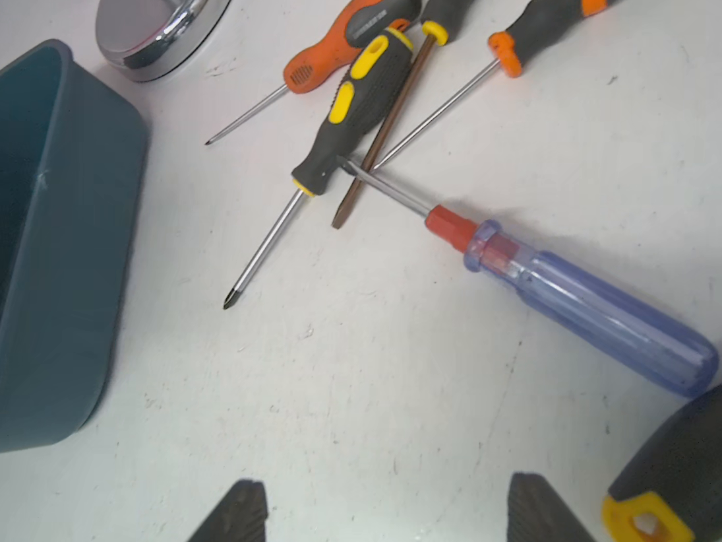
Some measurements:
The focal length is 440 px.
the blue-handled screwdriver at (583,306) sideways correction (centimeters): right by 7.0
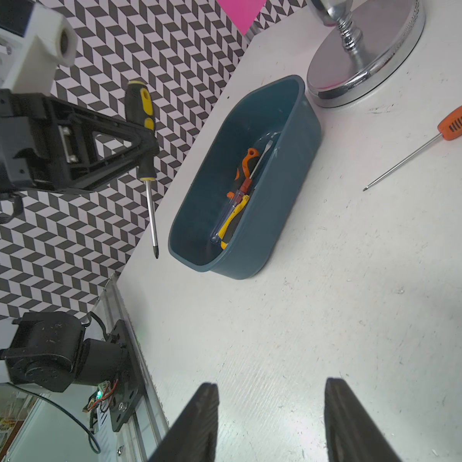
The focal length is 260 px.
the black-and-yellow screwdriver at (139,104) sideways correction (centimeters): left by 11.5
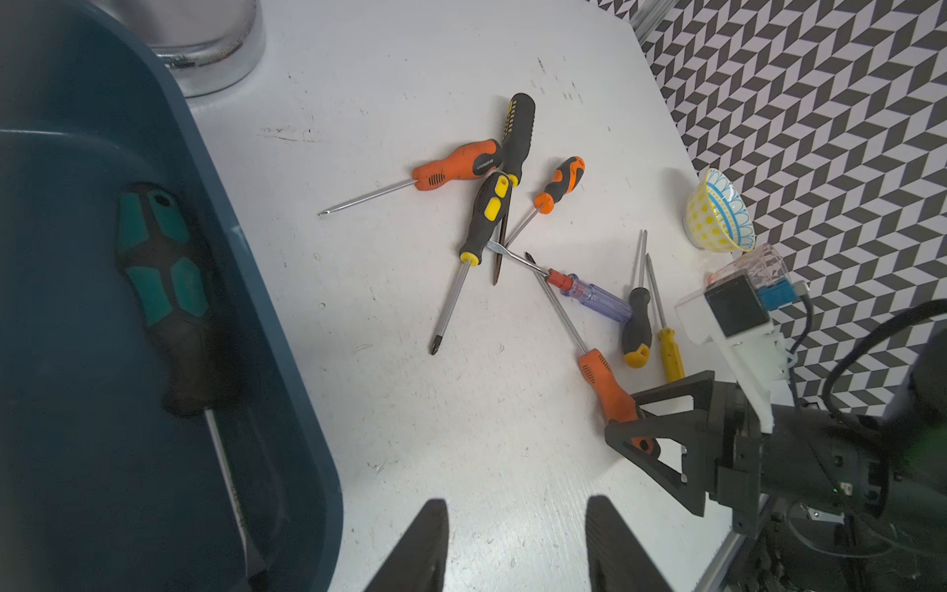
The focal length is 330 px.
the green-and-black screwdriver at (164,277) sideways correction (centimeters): left by 14.1
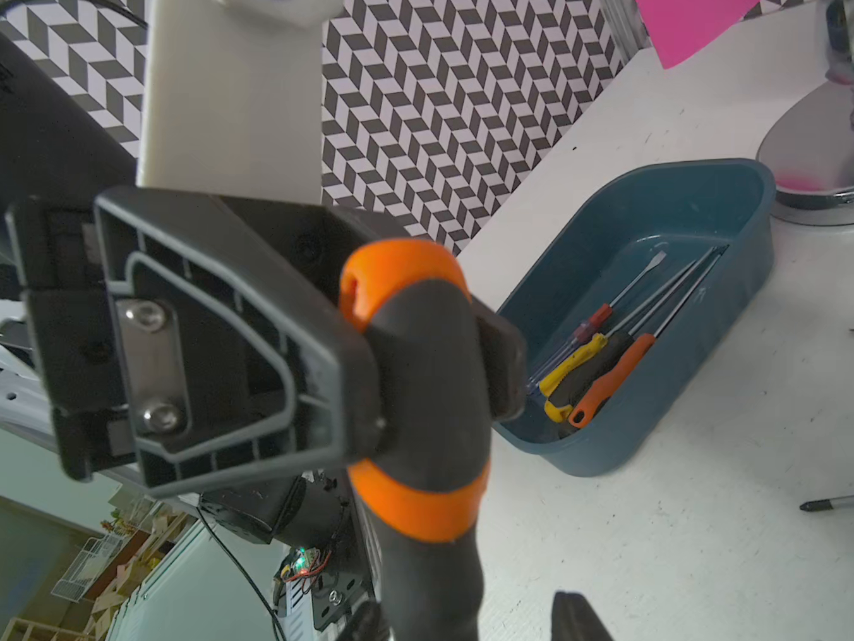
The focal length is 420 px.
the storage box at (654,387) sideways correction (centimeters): right by 12.9
